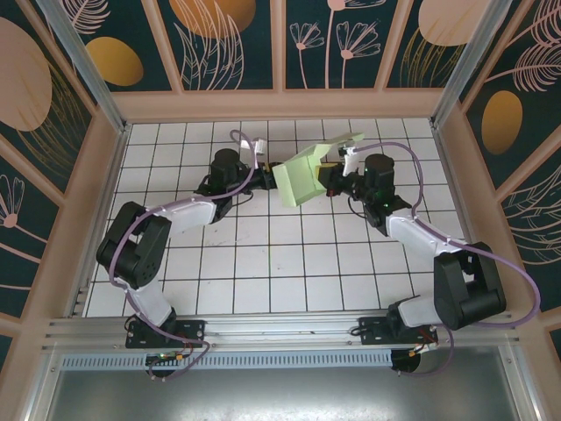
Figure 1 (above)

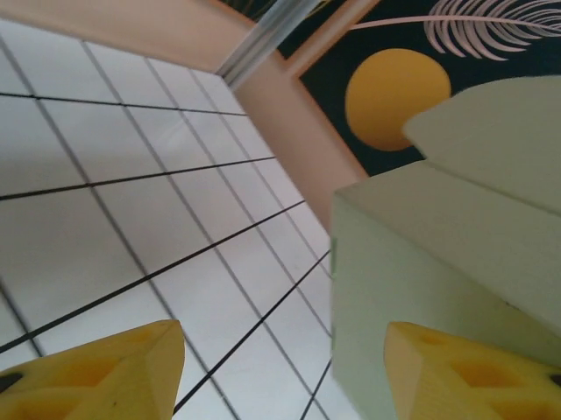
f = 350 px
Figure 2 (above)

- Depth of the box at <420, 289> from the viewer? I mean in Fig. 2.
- Roughly 100 mm
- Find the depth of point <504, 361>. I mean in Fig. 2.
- Roughly 70 mm
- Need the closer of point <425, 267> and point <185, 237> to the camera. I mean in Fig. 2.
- Point <425, 267>
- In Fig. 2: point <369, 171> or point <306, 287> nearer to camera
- Point <306, 287>
